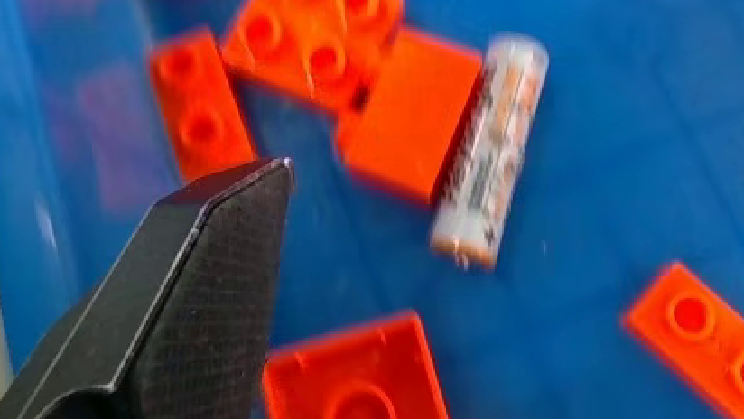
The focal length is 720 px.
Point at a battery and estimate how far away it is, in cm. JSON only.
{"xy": [488, 159], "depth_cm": 15.1}
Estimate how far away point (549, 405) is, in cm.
14.0
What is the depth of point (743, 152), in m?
0.162
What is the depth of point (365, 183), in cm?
15.2
